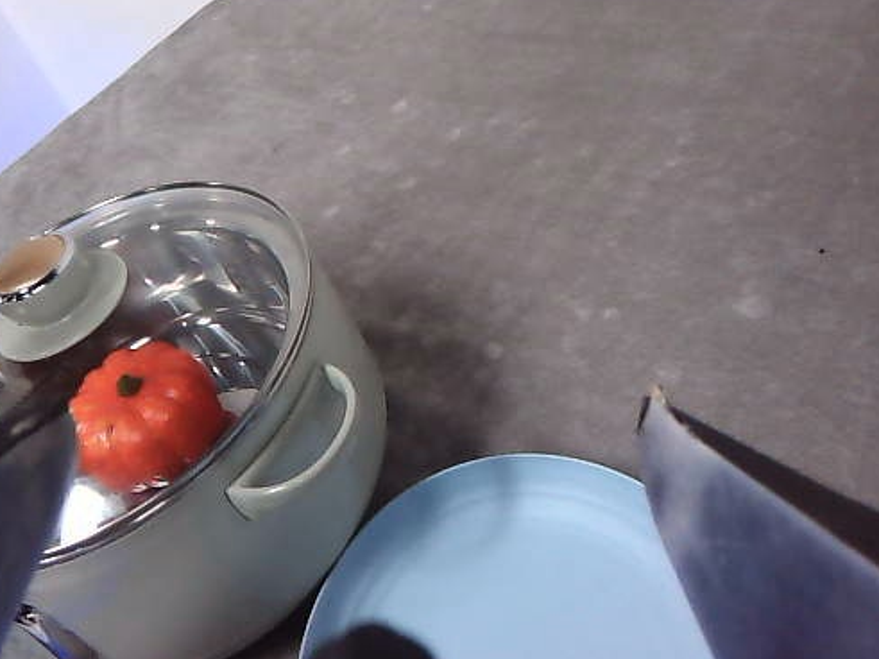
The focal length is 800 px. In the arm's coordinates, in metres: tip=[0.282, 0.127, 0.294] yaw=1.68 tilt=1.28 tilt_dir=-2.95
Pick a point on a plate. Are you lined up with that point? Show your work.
Plate: pixel (525, 588)
Going straight down, the gripper lands: below the picture
Error right in the picture ≈ 0.010 m
Error up in the picture ≈ 0.117 m
Picture right, in the arm's axes = (cos(yaw), sin(yaw)) = (cos(1.68), sin(1.68)) = (-0.109, 0.994)
Picture up, in the arm's axes = (-sin(yaw), cos(yaw)) = (-0.994, -0.109)
Move = error right * picture right + error up * picture up = 0.010 * (-0.109, 0.994) + 0.117 * (-0.994, -0.109) = (-0.117, -0.003) m
Goal = tip + move = (0.282, 0.127) + (-0.117, -0.003) = (0.165, 0.124) m
Length of the move = sqrt((-0.117)^2 + (-0.003)^2) = 0.117 m
Lined up (within 0.02 m)? 0.117 >= 0.02, so no
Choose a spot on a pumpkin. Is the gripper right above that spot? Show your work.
Pumpkin: pixel (144, 414)
Going straight down, the gripper lands: below the picture
Error right in the picture ≈ -0.164 m
Error up in the picture ≈ 0.186 m
Picture right, in the arm's axes = (cos(yaw), sin(yaw)) = (cos(1.68), sin(1.68)) = (-0.109, 0.994)
Picture up, in the arm's axes = (-sin(yaw), cos(yaw)) = (-0.994, -0.109)
Move = error right * picture right + error up * picture up = -0.164 * (-0.109, 0.994) + 0.186 * (-0.994, -0.109) = (-0.167, -0.183) m
Goal = tip + move = (0.282, 0.127) + (-0.167, -0.183) = (0.115, -0.056) m
Length of the move = sqrt((-0.167)^2 + (-0.183)^2) = 0.248 m
Lined up (within 0.02 m)? 0.248 >= 0.02, so no
